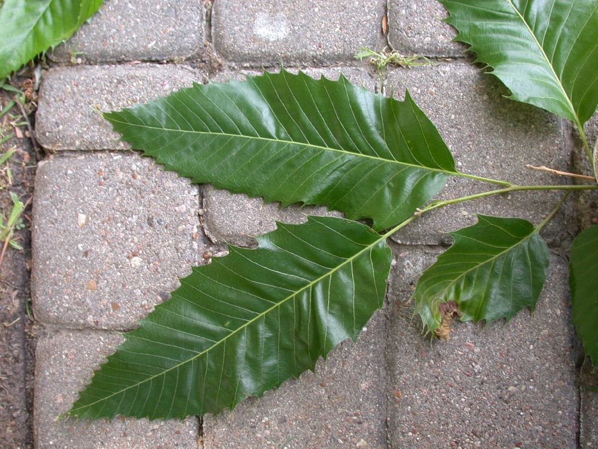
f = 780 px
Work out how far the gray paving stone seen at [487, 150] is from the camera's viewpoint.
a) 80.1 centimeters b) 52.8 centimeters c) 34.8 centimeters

b

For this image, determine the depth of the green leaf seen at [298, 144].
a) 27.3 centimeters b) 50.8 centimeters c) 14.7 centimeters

b

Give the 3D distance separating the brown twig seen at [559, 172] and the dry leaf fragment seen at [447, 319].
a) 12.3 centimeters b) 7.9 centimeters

a

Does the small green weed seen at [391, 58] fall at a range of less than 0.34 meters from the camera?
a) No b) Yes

a

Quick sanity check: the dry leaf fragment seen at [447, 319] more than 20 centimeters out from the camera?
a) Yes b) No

a

